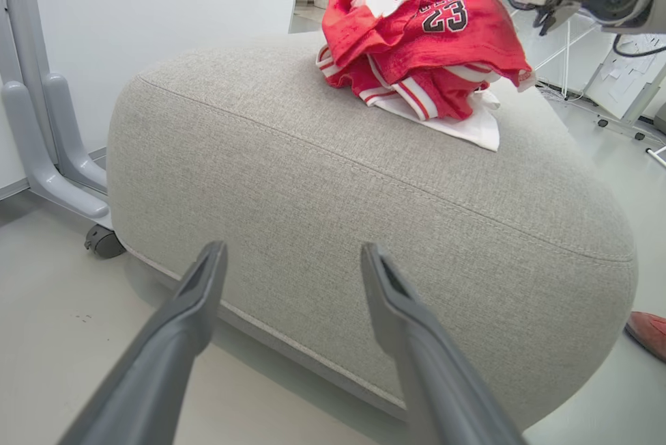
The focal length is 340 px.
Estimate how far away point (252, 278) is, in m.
0.341
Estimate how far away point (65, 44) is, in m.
0.522
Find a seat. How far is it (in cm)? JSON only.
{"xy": [365, 204], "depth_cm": 26.8}
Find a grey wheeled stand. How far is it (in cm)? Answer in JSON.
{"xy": [51, 135], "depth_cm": 55.5}
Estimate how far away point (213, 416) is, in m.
0.401
